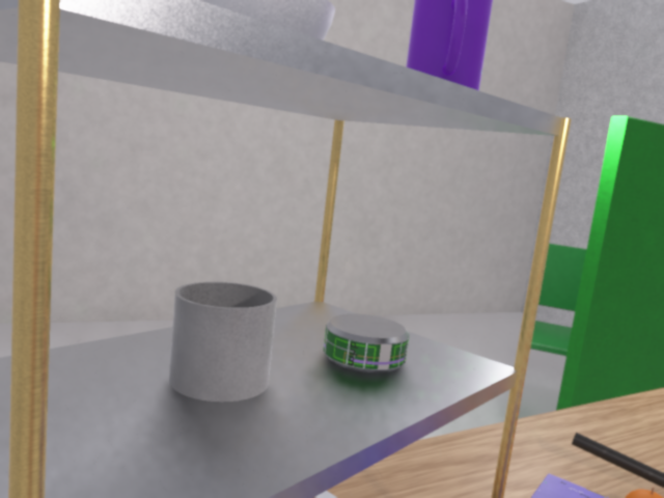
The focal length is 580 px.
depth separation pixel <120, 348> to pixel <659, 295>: 1.605 m
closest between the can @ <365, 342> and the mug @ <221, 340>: the mug
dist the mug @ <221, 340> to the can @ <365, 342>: 0.154 m
